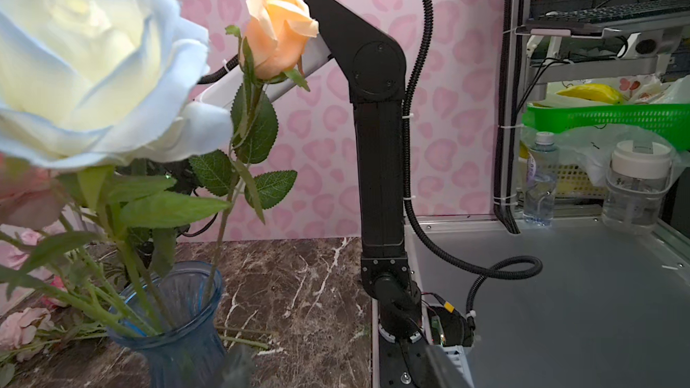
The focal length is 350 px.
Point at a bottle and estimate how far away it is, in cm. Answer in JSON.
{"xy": [542, 162], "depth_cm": 70.1}
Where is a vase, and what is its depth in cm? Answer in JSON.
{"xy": [182, 353], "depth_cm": 31.0}
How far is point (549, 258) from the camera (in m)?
0.648
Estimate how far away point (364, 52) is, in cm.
35.0
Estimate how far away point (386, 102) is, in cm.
37.0
